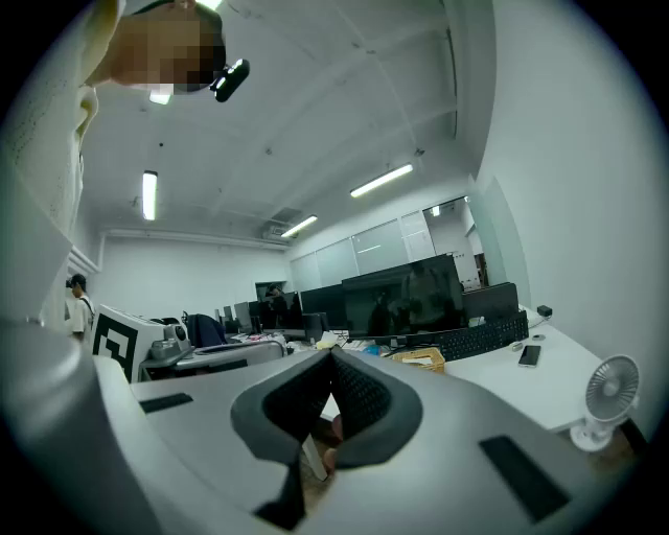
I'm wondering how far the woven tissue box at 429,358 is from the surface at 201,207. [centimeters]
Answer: 427.8 cm
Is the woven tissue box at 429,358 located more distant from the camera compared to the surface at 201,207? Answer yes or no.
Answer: no
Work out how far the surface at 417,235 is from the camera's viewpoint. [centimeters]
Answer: 280.2 cm
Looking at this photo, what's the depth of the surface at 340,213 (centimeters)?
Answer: 369.3 cm
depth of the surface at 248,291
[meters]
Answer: 3.801 m
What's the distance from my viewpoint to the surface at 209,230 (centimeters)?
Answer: 319.3 cm
